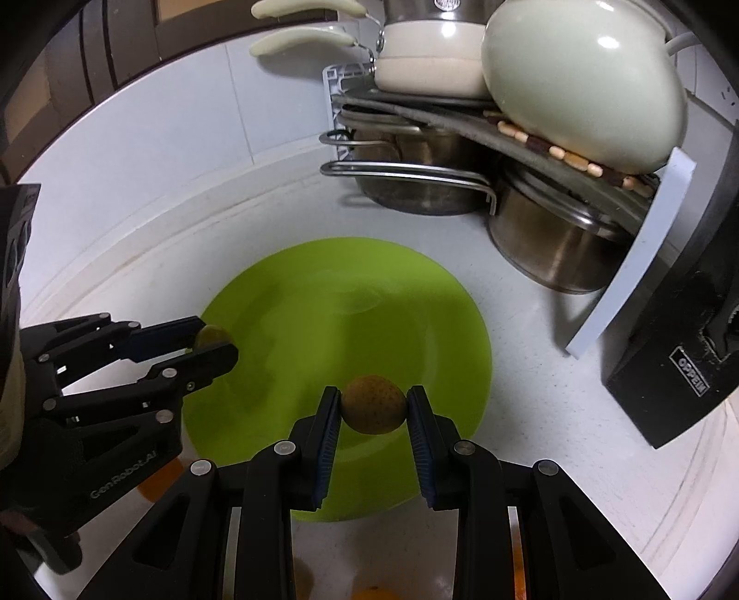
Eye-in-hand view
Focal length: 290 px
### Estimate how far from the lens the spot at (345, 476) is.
Its depth is about 13.7 centimetres.

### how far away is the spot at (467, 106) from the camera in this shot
Roughly 18.0 centimetres from the viewpoint.

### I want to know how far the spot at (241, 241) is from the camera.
The depth is 29.8 centimetres.

